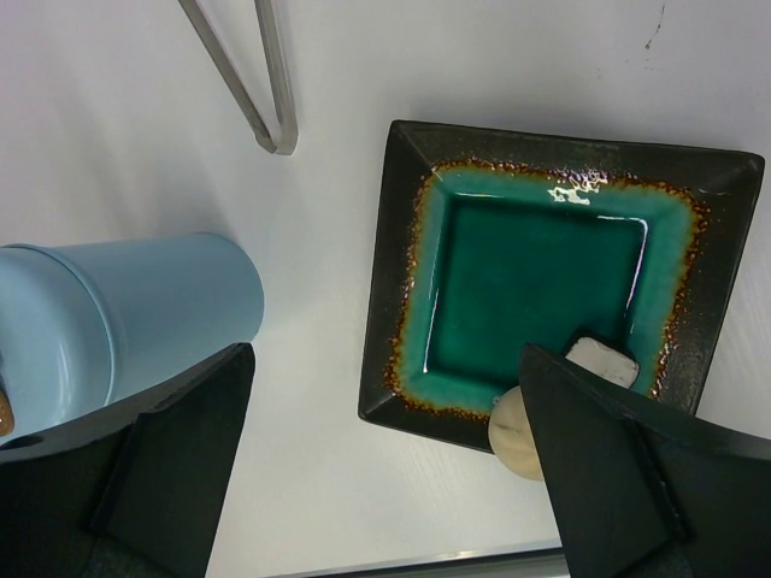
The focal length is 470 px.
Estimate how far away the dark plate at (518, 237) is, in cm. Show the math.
Actual size ≈ 20.7 cm
Edges: (373, 278), (724, 311)
Size in the image = sqrt((724 - 373)^2 + (311 - 278)^2) = 353 px
Depth = focal length * actual size / size in the image = 470 * 20.7 / 353 = 27.6 cm
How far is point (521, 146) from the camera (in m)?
0.274
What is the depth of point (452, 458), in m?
0.351
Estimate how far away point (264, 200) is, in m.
0.360
